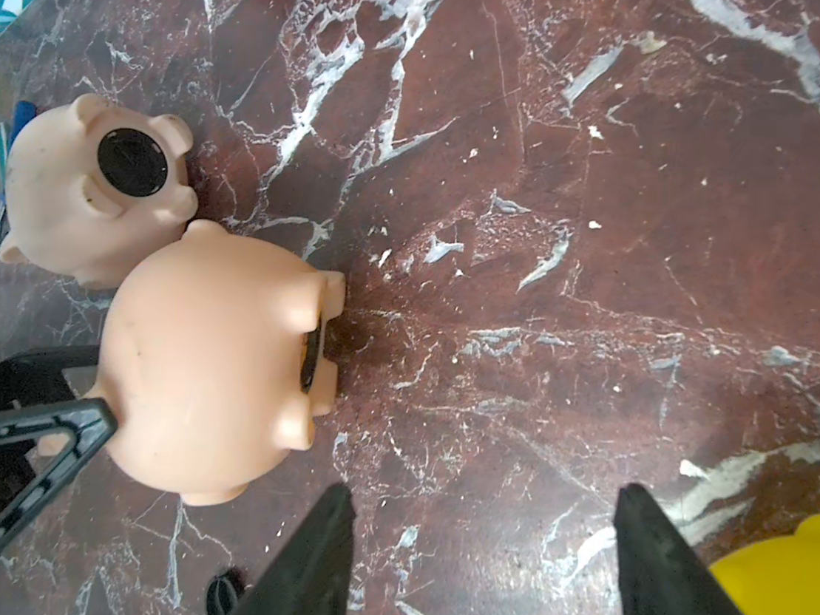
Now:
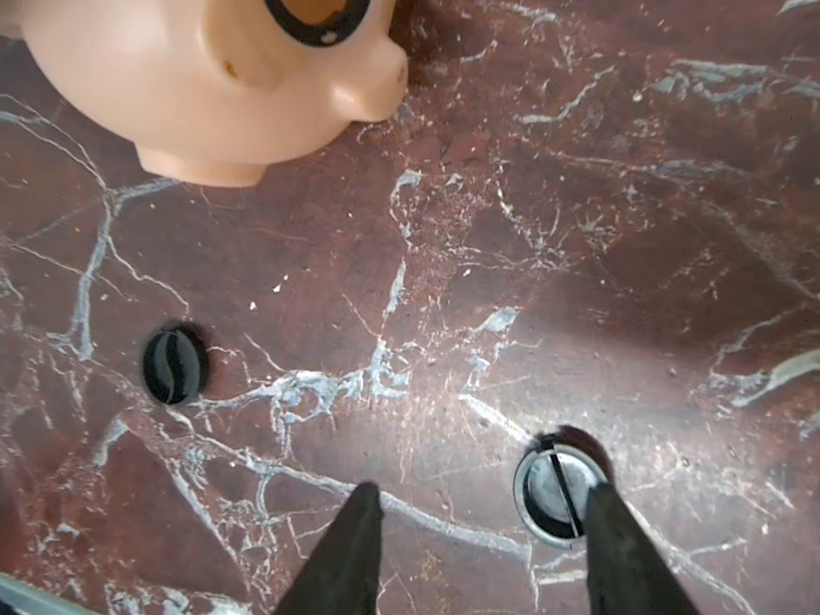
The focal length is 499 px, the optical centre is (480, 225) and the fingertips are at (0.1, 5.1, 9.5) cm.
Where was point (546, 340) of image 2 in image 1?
[438, 549]
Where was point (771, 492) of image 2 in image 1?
out of view
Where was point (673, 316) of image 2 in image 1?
[509, 517]
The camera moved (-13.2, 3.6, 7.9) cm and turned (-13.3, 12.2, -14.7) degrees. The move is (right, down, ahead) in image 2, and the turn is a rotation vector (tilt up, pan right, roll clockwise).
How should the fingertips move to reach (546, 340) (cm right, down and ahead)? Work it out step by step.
Match in image 1: (438, 549)
Lens distortion: small
With the camera's turn undone = (438, 549) rotated by (13.3, -12.2, 14.7) degrees = (275, 385)
Disparity in x = 275 - 546 = -271 px
Pixels from centre = 275 - 480 = -205 px
Depth = (focal length * move right - pixels from centre * move ahead) / disparity = (499 * (-13.2) - (-205) * 7.9) / (-271) = (-6586.8 - (-1619.5)) / (-271) = -4967.3 / (-271) = 18.3 cm
Right of the camera: about 2.4 cm
Down from the camera: about 3.9 cm
From the fingertips = (right, down, depth) - fingertips = (2.4, 3.9, 18.3) - (0.1, 5.1, 9.5) = (2.3, -1.2, 8.8) cm
Between the fingers? no
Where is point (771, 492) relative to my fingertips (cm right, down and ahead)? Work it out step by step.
Match in image 1: out of view, so can't triangulate
Estimated depth: about 16.7 cm
Right of the camera: about 9.8 cm
Down from the camera: about 8.4 cm
From the fingertips = (right, down, depth) - fingertips = (9.8, 8.4, 16.7) - (0.1, 5.1, 9.5) = (9.7, 3.3, 7.2) cm
Between the fingers? no
